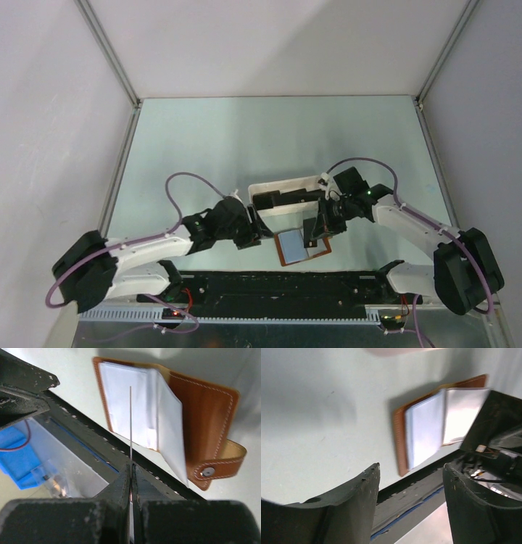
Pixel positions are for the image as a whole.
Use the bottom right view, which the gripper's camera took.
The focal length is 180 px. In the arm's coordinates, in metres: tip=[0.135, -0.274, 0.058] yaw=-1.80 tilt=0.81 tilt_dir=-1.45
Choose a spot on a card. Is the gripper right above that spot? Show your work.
Card: pixel (496, 419)
Spot straight below the gripper: (374, 442)
Error right in the image ≈ 0.130 m
Error up in the image ≈ 0.005 m
Image right, in the arm's axes = (cos(yaw), sin(yaw)) = (cos(-1.80), sin(-1.80)) = (-0.227, -0.974)
Image up, in the arm's axes = (-sin(yaw), cos(yaw)) = (0.974, -0.227)
Move = error right × image right + error up × image up = 0.130 × (-0.227, -0.974) + 0.005 × (0.974, -0.227) = (-0.025, -0.128) m
Goal = tip + move = (0.135, -0.274) + (-0.025, -0.128) = (0.110, -0.402) m
Distance to move = √((-0.025)² + (-0.128)²) = 0.130 m
Lined up (within 0.02 m)? 0.130 ≥ 0.02, so no
